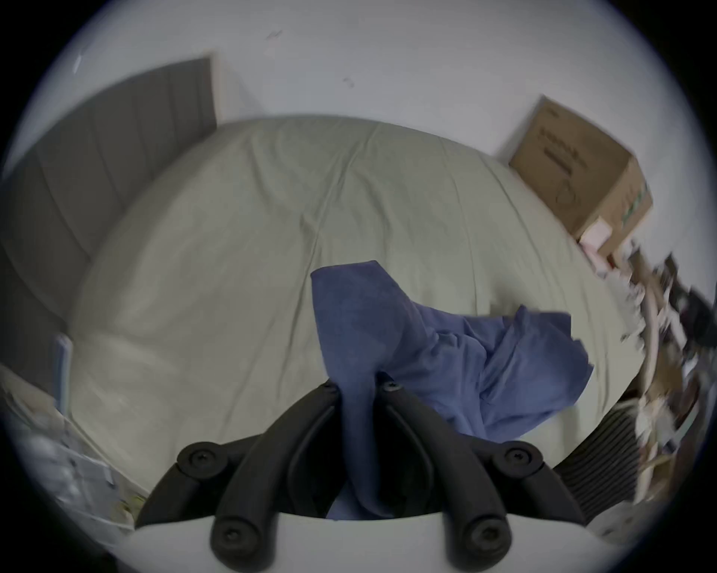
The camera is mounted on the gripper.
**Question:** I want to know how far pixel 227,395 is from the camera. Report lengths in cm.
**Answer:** roughly 18.5 cm

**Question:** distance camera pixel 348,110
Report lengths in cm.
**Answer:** roughly 71.4 cm

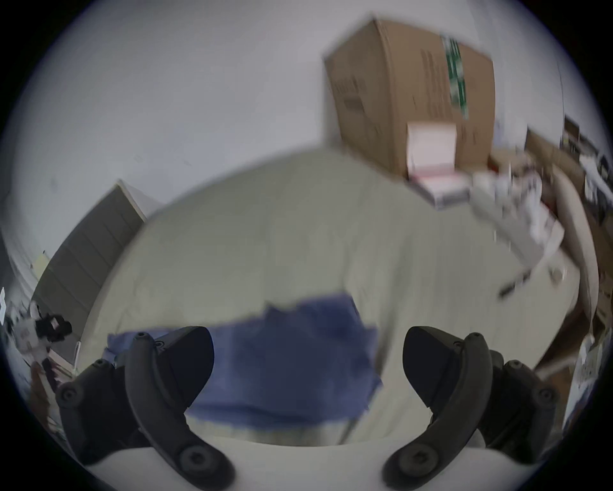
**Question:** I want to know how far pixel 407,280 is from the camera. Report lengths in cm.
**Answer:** roughly 27.4 cm

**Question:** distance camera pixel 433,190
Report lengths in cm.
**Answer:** roughly 41.8 cm

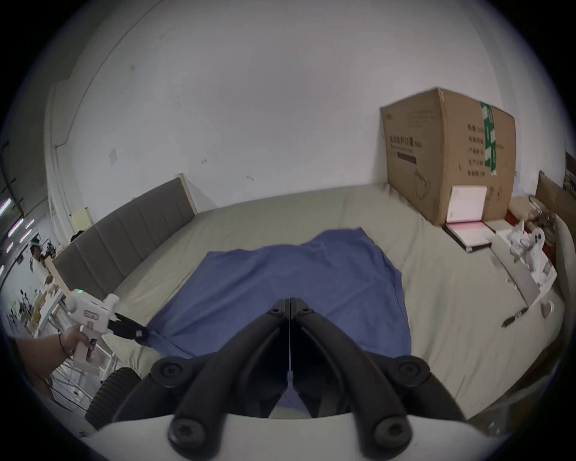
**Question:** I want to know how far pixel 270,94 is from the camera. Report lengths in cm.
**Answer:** roughly 83.3 cm

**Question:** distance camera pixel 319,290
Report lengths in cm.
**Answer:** roughly 39.2 cm

